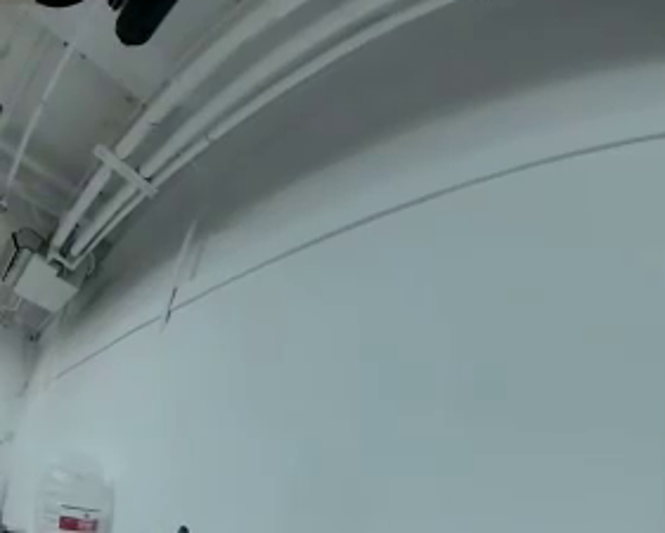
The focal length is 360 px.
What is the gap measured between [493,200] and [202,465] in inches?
44.92

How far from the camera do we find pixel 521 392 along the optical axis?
584 mm

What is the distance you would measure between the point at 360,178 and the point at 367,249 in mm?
380

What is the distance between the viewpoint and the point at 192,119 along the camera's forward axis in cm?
159.2

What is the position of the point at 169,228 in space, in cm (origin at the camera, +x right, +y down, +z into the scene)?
(-111.4, -30.0, 246.4)

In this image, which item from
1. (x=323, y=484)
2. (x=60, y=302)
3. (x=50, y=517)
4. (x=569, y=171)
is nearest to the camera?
(x=323, y=484)

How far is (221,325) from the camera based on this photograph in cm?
132.5

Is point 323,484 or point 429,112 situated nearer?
point 323,484

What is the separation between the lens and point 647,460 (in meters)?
0.386

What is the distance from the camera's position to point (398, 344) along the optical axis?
812 mm

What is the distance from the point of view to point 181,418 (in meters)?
1.154

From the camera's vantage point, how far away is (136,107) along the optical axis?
2499mm

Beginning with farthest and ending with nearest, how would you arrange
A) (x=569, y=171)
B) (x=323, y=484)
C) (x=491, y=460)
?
(x=569, y=171), (x=323, y=484), (x=491, y=460)

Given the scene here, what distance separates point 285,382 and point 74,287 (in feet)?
9.737

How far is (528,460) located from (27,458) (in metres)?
3.755

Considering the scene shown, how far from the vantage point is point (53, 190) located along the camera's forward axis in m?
2.761

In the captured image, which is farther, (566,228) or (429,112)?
(429,112)

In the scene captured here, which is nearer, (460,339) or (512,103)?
(460,339)

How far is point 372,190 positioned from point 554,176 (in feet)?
1.891

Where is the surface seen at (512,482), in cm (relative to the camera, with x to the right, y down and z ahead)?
(31.4, 34.9, 48.7)

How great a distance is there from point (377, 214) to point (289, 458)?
77.0cm

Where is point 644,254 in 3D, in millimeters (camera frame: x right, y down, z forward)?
(623, -70, 604)

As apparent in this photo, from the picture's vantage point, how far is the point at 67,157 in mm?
2701
